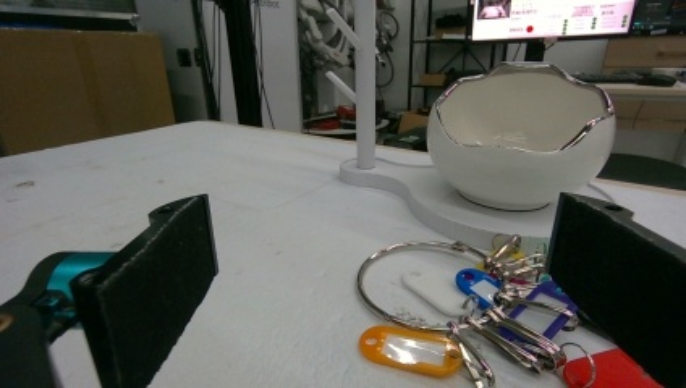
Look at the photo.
pixel [102, 75] z distance from camera - 1.71 m
orange tag position in the image - [411, 350]
